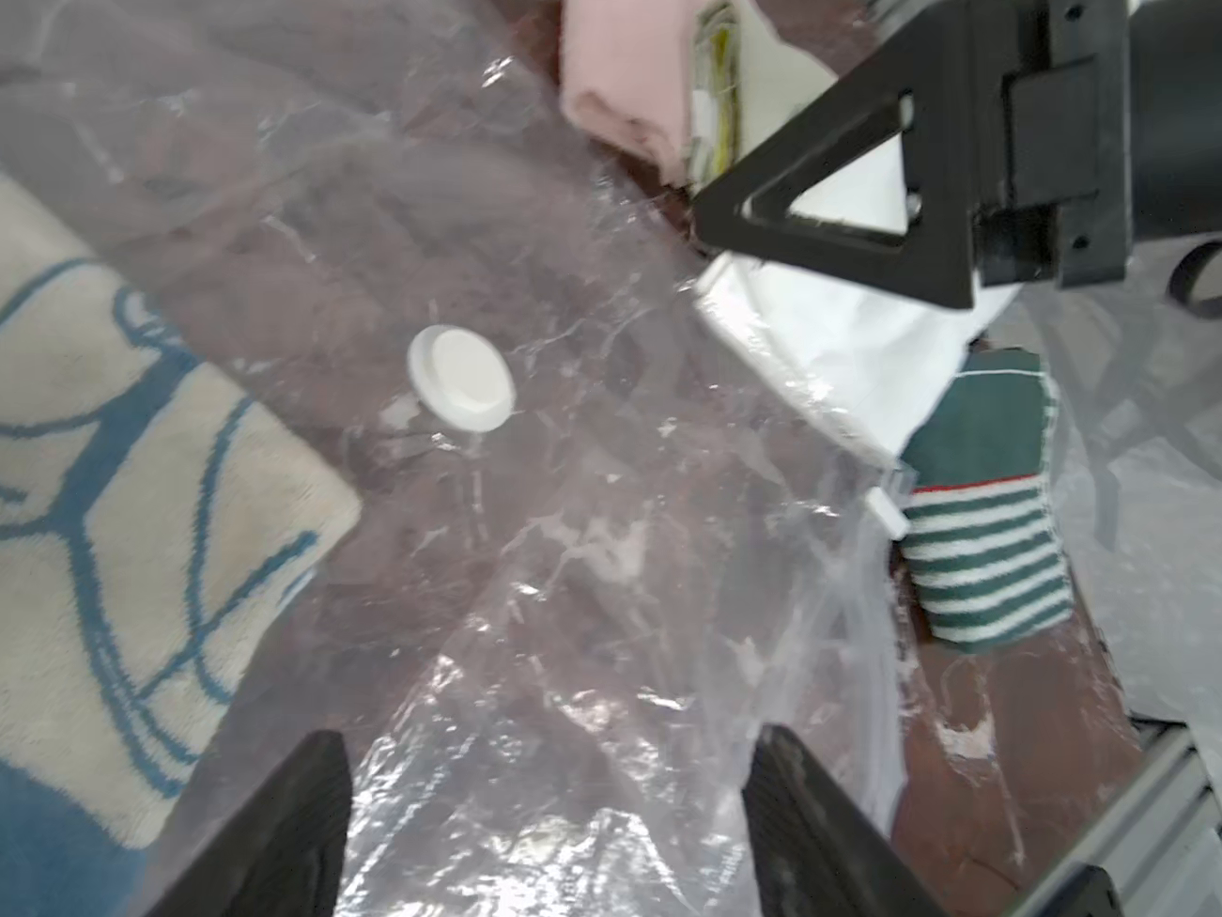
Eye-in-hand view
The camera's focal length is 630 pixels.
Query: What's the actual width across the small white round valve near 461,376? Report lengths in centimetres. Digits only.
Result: 5.8
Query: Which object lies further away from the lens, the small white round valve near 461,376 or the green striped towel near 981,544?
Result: green striped towel
